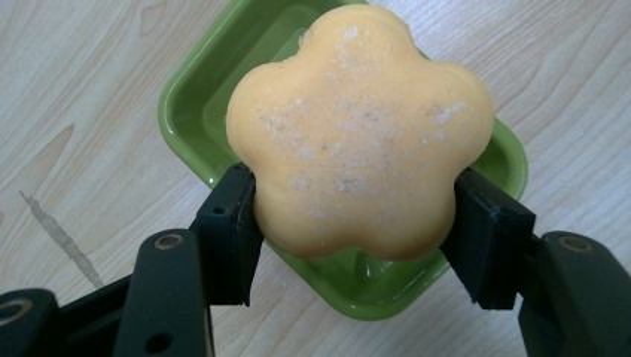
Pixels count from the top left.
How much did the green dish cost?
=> I can't tell what the dish cost from a photo.
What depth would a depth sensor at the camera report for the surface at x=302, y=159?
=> It's about 2.7 in away.
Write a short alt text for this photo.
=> A robot gripper holds a yellow-orange flower-shaped object above a green dish on a wooden surface.
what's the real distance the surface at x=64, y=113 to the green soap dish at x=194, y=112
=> It comes to 4.0 in.
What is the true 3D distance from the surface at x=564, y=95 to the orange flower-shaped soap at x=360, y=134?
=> The distance is about 5.0 in.
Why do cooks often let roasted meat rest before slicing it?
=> Resting helps the meat hold on to its juices, so fewer run out when it's cut.
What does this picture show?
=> It shows two black gripper fingers on either side of a rounded, flower-shaped, yellow-orange item, with a green dish beneath it on a light wood-grain surface.
